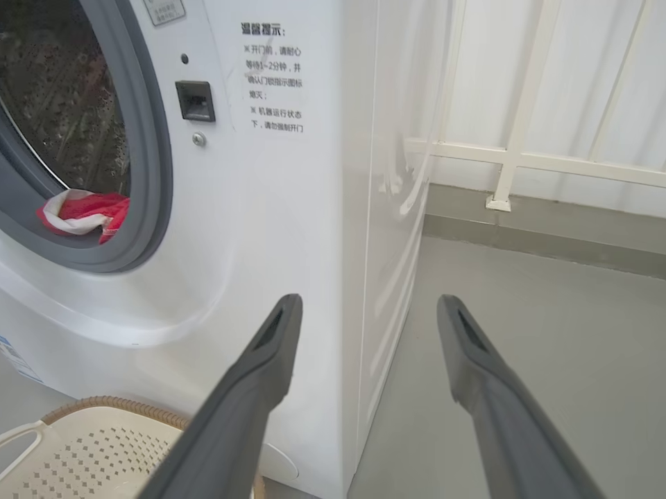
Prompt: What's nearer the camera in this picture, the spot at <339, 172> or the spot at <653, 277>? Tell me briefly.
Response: Pretty sure it's the spot at <339, 172>.

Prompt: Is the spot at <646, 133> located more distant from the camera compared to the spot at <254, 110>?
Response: Yes

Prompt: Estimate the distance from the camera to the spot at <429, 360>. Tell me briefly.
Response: It's roughly 64 cm from the lens.

